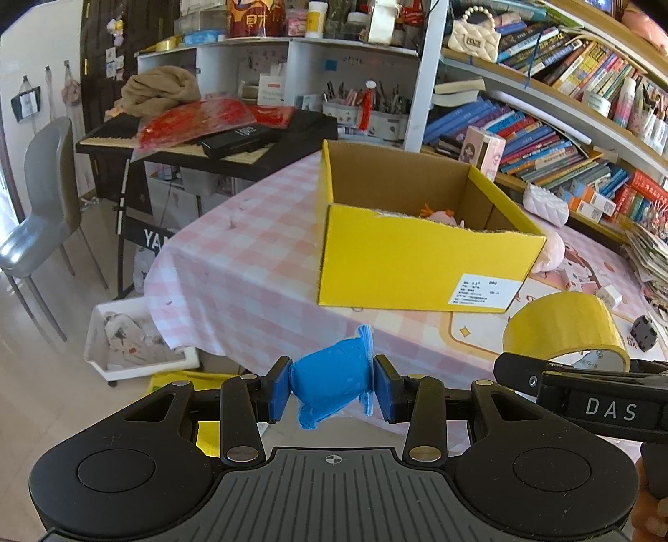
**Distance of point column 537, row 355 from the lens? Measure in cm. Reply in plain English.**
Measured from the camera, point column 537, row 355 is 14.1 cm away.

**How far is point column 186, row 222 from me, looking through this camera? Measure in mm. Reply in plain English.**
From the lens, point column 186, row 222 is about 1270 mm away.

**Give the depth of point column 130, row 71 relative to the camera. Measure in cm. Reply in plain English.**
From the lens, point column 130, row 71 is about 115.1 cm away.

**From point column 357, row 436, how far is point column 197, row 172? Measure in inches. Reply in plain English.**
As the crow flies, point column 357, row 436 to point column 197, row 172 is 44.4 in.

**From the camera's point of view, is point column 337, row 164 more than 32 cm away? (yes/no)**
Yes

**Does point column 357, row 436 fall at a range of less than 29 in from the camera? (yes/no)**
No

